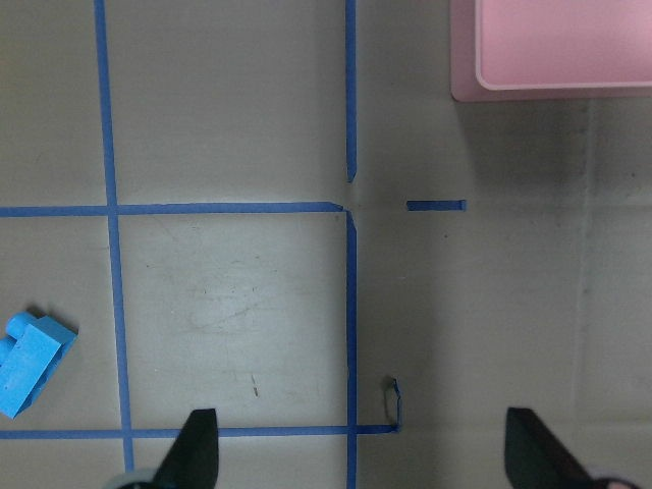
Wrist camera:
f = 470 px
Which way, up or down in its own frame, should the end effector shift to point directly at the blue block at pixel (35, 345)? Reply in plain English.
For pointing at the blue block at pixel (35, 345), the required vertical shift in the end effector's frame is down.
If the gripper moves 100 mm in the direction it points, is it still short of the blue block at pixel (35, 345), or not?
yes
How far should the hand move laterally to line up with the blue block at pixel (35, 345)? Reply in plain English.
Seen from the wrist camera, the blue block at pixel (35, 345) is offset from the fingertips by 299 mm left.
